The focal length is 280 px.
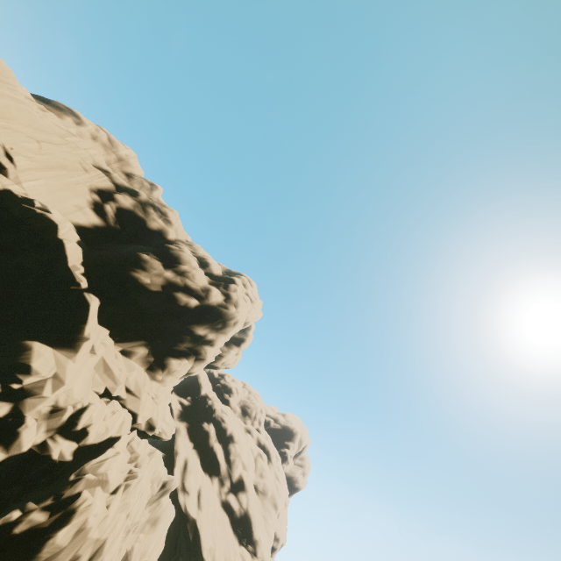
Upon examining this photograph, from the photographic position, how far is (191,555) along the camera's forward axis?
26312 millimetres

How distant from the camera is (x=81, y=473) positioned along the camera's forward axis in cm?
1331

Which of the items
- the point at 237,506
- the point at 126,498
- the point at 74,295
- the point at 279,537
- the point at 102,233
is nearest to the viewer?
the point at 126,498

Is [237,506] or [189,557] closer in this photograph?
[189,557]

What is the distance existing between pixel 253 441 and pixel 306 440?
33960mm

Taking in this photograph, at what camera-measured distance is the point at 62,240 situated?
18.3 metres

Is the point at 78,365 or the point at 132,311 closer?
the point at 78,365

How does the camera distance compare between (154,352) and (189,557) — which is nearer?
(154,352)

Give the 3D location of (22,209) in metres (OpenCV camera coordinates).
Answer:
(-16.46, -4.56, 17.89)

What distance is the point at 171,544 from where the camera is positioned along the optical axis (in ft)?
87.3

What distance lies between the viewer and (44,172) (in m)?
21.6

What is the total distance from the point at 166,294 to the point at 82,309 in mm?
6147

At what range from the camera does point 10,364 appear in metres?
13.8

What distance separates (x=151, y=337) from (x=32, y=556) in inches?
512

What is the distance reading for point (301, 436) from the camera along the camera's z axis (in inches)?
2867

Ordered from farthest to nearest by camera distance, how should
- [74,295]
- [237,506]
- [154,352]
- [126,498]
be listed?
[237,506] > [154,352] > [74,295] > [126,498]

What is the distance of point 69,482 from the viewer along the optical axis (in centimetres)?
1281

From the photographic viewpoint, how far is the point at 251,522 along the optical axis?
33.1 meters

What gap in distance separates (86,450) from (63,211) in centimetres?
1783

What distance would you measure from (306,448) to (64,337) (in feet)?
251

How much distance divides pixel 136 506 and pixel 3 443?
8.23 meters

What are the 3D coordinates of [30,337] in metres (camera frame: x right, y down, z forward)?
(-13.97, 3.20, 15.66)

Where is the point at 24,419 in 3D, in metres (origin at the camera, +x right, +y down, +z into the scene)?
(-11.68, 6.35, 12.82)
